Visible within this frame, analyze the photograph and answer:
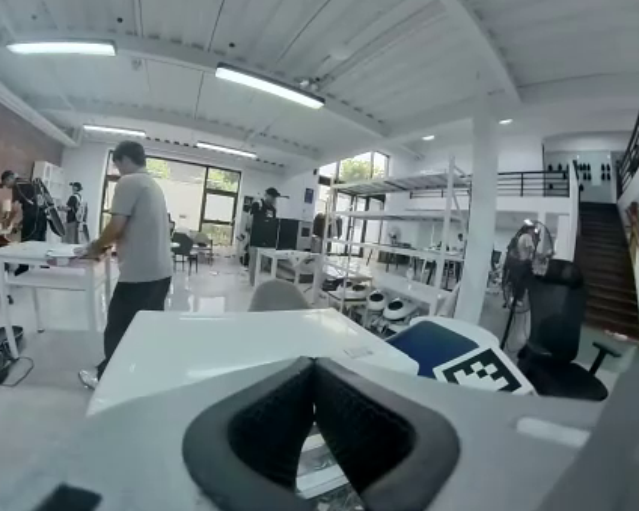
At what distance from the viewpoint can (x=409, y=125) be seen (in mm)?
2910

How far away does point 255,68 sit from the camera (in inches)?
81.66

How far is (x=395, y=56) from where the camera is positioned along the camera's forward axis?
1.730 meters

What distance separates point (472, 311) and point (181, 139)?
5.690m

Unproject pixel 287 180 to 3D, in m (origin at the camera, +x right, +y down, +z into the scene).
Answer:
(-0.745, -1.743, 5.039)

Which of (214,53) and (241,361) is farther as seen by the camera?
(214,53)

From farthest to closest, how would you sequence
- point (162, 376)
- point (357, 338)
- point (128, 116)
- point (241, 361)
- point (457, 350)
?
point (128, 116), point (457, 350), point (357, 338), point (241, 361), point (162, 376)

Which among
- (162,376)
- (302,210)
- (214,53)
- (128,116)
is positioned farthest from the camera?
(302,210)

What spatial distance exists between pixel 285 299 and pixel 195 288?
2835 millimetres

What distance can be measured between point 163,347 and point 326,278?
140.77 inches

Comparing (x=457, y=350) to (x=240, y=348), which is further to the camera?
(x=457, y=350)

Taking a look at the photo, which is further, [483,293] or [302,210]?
[302,210]

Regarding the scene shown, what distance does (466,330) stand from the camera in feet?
3.795

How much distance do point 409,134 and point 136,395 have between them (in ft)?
12.100

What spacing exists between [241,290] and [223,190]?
2.239 metres

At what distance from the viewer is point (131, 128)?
2927mm

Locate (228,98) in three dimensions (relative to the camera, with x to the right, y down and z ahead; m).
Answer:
(-1.336, -2.303, 2.775)

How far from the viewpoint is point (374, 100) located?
2586mm

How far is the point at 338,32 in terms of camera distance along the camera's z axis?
151.8 centimetres

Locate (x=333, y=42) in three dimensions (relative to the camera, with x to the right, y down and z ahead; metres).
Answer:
(0.152, -2.021, 1.663)

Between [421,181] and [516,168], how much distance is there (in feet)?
21.115

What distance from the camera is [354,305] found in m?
2.783

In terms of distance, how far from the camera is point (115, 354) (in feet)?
0.687
